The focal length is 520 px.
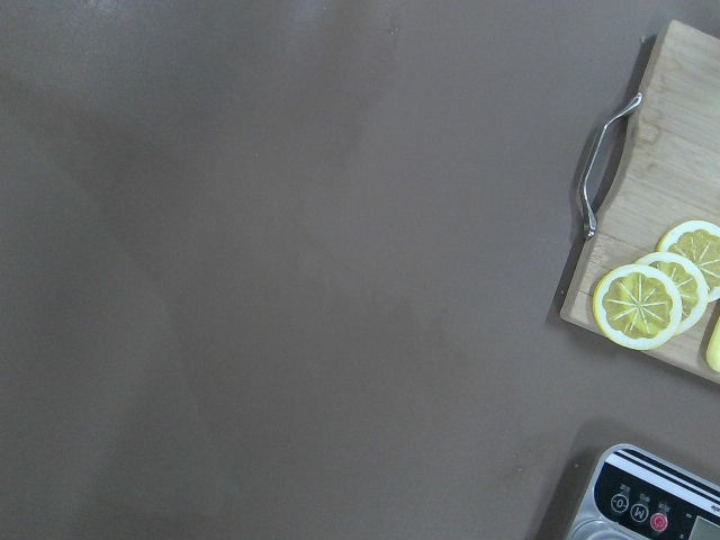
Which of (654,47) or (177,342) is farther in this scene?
(654,47)

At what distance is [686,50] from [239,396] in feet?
1.362

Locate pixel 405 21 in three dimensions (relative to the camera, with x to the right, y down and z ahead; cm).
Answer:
(3.4, -18.9, 39.4)

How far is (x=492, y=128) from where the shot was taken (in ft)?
1.272

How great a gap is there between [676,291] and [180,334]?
1.124ft

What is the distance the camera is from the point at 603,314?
356 millimetres

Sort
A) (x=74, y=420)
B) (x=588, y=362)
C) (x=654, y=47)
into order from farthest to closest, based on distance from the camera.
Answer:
(x=654, y=47), (x=588, y=362), (x=74, y=420)

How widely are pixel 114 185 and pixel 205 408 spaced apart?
0.169 meters

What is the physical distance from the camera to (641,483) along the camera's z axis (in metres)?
0.345

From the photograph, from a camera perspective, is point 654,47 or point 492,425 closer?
point 492,425

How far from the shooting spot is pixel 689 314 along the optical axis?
359 millimetres

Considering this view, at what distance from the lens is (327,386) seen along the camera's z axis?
1.185 feet

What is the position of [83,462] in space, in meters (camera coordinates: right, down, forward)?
(-0.184, 0.126, 0.347)

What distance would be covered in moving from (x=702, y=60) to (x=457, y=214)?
0.221 metres

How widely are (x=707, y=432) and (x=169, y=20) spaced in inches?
19.33

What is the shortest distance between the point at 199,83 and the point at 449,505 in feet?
1.136

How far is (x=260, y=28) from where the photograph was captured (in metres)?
0.387

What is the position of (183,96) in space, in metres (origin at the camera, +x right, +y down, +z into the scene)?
(-0.128, -0.128, 0.379)

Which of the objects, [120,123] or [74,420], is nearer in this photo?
[74,420]

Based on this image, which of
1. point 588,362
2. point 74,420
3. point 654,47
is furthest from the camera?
point 654,47

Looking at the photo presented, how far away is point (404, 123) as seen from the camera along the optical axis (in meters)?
0.385

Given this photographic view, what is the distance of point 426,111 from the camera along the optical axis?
0.387 meters

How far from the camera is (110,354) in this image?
1.168 ft
